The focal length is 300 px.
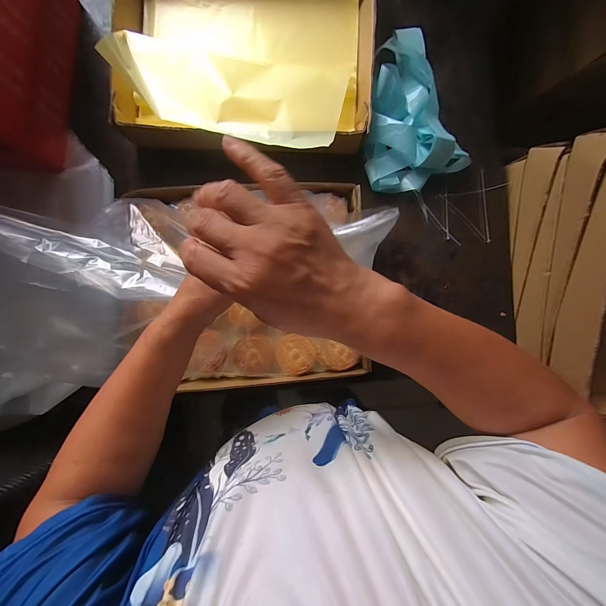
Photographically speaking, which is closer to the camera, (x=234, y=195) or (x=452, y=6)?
(x=234, y=195)

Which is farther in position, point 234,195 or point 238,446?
point 238,446

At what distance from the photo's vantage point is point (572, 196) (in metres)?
0.500

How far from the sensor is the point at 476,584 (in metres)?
0.167

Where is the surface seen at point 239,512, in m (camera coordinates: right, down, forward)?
(-0.051, 0.167, 0.239)

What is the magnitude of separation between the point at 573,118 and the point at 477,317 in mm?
700

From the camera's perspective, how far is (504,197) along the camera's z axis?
0.620 meters

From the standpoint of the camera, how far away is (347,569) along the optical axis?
184 millimetres

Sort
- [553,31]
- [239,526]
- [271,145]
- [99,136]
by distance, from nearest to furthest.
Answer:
[239,526], [271,145], [99,136], [553,31]

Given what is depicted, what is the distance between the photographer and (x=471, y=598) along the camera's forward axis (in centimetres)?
16.2

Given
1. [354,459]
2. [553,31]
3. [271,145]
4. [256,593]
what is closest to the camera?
[256,593]

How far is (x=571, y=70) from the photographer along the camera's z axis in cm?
78.4

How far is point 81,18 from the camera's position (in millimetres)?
604

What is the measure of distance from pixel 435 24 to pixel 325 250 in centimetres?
74.9

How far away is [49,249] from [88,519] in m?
0.286

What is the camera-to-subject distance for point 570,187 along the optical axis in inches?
19.89

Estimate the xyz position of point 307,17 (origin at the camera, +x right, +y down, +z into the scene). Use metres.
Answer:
(0.009, -0.577, 0.607)

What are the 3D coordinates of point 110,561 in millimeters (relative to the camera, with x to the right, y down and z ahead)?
(-148, 199, 232)

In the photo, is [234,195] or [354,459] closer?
[234,195]

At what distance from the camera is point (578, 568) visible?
15.7 cm

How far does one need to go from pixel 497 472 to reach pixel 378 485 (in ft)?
0.284

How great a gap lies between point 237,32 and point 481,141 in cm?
53.8

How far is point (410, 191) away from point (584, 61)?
2.121 ft
